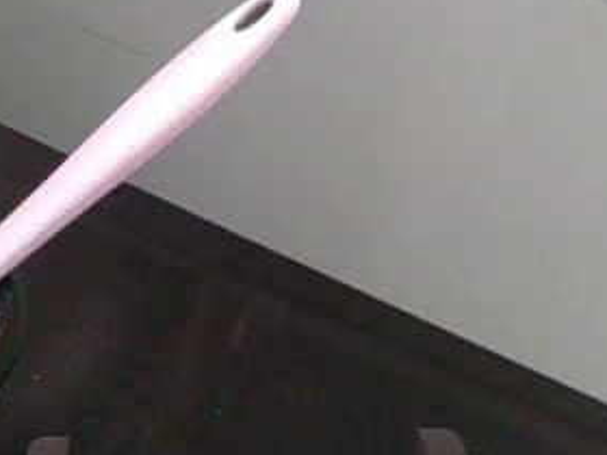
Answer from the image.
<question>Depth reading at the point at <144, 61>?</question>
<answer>73.8 cm</answer>
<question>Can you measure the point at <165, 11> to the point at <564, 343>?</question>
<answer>44.9 cm</answer>
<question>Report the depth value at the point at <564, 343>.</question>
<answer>78.8 cm</answer>
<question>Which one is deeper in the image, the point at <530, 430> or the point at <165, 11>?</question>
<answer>the point at <165, 11></answer>
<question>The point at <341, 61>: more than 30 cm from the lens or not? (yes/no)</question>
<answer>yes</answer>
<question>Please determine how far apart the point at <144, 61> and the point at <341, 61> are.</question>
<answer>17.4 cm</answer>
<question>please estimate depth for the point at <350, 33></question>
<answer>69.6 cm</answer>
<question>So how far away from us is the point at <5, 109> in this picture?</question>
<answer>78.6 cm</answer>
